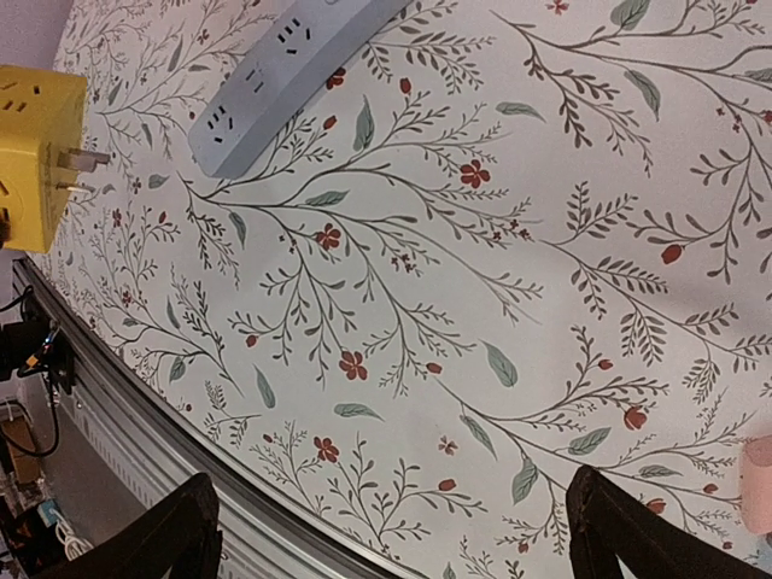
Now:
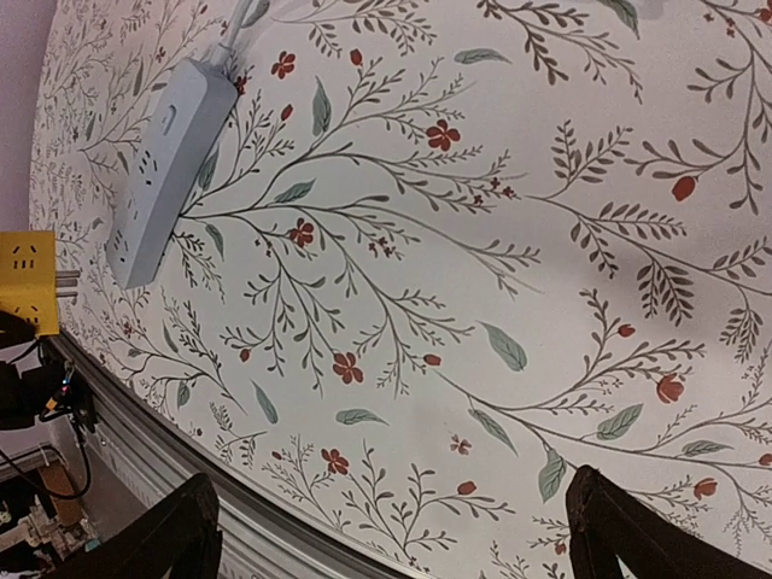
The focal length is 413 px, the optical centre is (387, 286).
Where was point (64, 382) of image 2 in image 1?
[47, 341]
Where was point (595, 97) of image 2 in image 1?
[611, 164]
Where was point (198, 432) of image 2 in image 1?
[187, 407]
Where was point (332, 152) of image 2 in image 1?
[369, 169]
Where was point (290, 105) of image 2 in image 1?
[334, 116]
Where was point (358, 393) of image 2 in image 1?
[360, 389]
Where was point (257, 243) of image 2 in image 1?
[281, 238]
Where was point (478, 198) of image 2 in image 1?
[497, 234]
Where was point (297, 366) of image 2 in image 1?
[303, 357]
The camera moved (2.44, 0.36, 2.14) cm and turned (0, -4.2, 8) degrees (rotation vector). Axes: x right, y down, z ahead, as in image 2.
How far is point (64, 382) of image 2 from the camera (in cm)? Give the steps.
In image 1: (47, 341)
Lens distortion: too large to triangulate
Depth by eye ≈ 40.5 cm
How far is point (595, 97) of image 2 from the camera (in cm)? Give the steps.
In image 1: (611, 164)
Lens distortion: too large to triangulate
Depth by eye ≈ 13.5 cm
